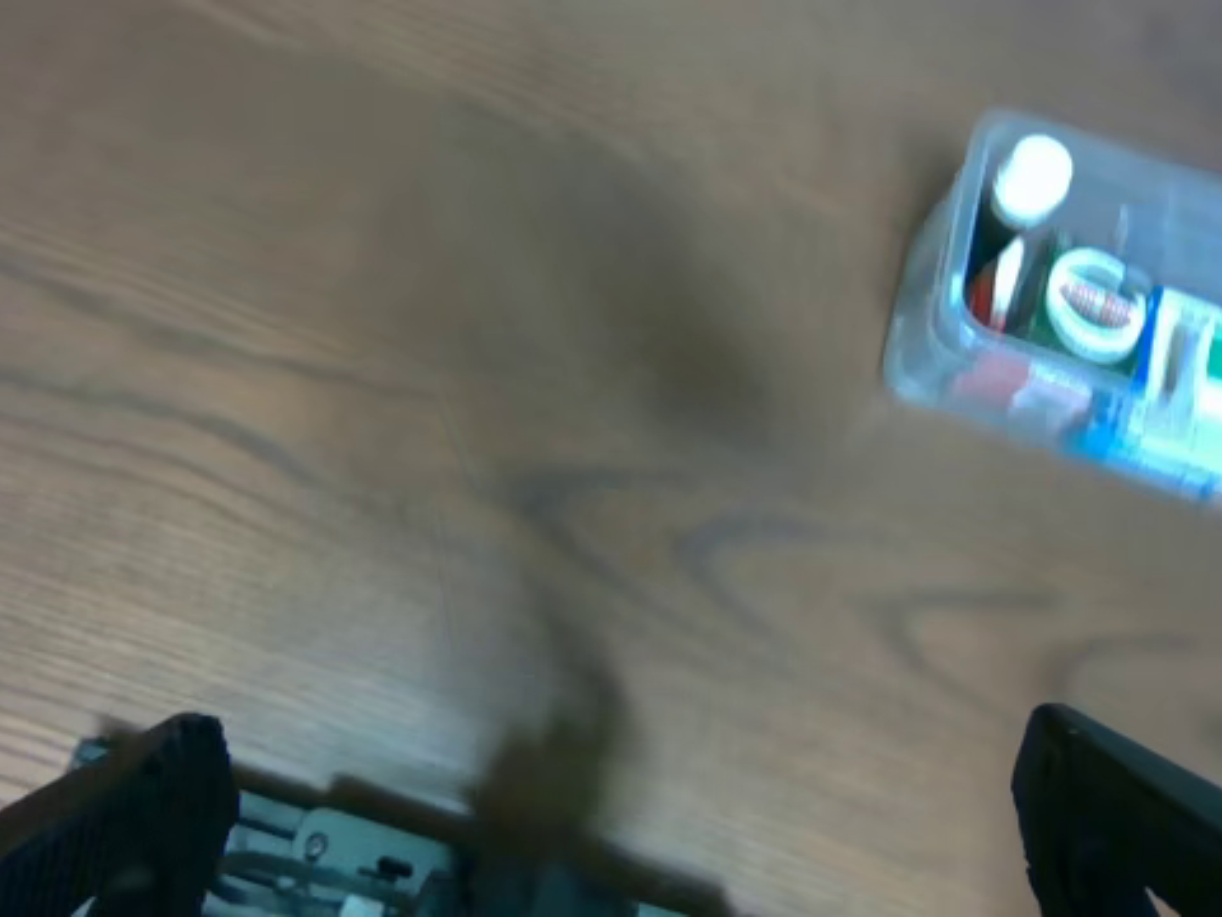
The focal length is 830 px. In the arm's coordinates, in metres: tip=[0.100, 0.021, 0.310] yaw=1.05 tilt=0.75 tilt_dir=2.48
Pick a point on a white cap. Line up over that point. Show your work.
White cap: pixel (1037, 174)
Where the gripper would land: (511, 716)
Offset right in the image: about 0.236 m
Offset up in the image: about 0.250 m
Image right, in the arm's axes = (cos(yaw), sin(yaw)) = (cos(1.05), sin(1.05)) = (0.498, 0.867)
Image up, in the arm's axes = (-sin(yaw), cos(yaw)) = (-0.867, 0.498)
Move = offset right * image right + offset up * image up = 0.236 * (0.498, 0.867) + 0.250 * (-0.867, 0.498) = (-0.099, 0.329) m
Target = tip + move = (0.100, 0.021) + (-0.099, 0.329) = (0.001, 0.350) m
Length of the move = sqrt((-0.099)^2 + 0.329^2) = 0.344 m
Lined up to begin with (within 0.02 m)? 0.344 >= 0.02, so no
